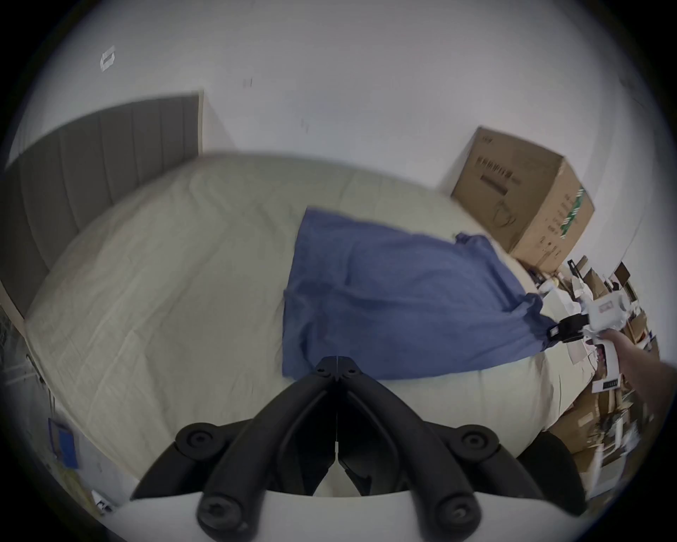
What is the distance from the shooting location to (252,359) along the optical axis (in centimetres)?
19.7

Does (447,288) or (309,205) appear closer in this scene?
(447,288)

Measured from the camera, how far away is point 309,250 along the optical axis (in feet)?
1.148

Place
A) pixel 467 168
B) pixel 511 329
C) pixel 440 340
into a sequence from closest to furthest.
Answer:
pixel 440 340 < pixel 511 329 < pixel 467 168

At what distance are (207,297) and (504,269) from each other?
701 millimetres

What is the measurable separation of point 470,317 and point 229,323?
0.393m

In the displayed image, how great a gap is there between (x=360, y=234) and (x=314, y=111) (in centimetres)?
79.9

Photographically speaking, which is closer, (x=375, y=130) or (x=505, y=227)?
(x=505, y=227)

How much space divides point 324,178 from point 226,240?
0.472 meters

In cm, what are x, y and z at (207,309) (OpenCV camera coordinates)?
(-17.2, 5.0, 22.3)

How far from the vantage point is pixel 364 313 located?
27.7cm

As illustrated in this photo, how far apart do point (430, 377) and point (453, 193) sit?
1.181 metres

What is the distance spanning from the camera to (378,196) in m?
0.645

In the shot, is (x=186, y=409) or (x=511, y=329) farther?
(x=511, y=329)

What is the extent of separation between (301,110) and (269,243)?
2.793ft

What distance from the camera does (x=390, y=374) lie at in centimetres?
21.1

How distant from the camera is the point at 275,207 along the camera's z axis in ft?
1.456

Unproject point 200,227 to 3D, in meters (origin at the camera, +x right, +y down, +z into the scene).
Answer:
(-0.280, -0.089, 0.338)

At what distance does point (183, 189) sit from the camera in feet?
1.472

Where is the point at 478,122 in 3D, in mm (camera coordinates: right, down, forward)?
(791, -846, 735)

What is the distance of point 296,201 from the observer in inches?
19.12

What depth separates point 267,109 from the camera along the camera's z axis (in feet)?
2.430

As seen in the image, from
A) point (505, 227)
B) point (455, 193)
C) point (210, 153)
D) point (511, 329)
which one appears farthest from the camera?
point (455, 193)
